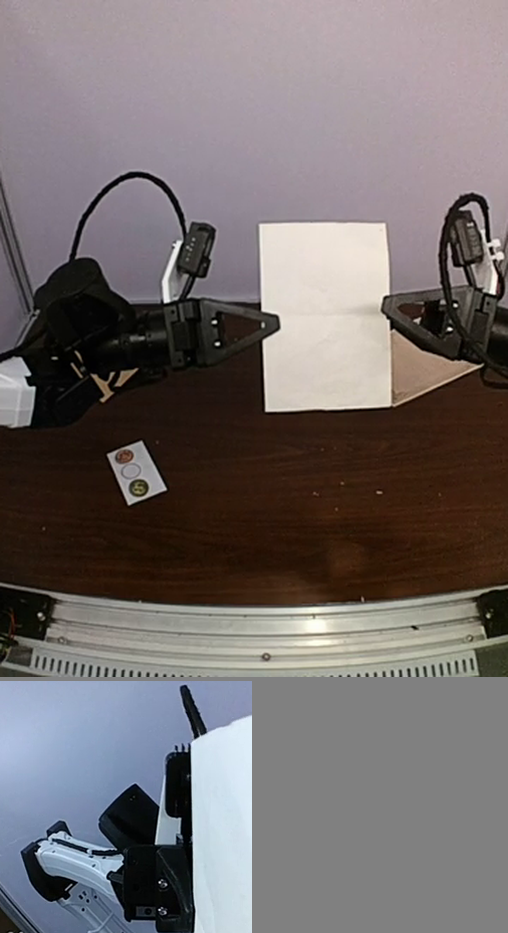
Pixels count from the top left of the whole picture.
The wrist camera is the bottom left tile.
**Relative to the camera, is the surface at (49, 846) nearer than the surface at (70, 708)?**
Yes

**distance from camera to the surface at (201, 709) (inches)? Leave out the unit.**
30.3

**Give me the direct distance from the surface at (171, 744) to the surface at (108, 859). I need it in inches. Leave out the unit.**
16.2

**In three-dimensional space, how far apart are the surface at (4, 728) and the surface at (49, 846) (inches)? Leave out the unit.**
15.3

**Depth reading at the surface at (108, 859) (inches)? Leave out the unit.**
17.8

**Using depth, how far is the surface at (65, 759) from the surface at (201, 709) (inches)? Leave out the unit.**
13.3

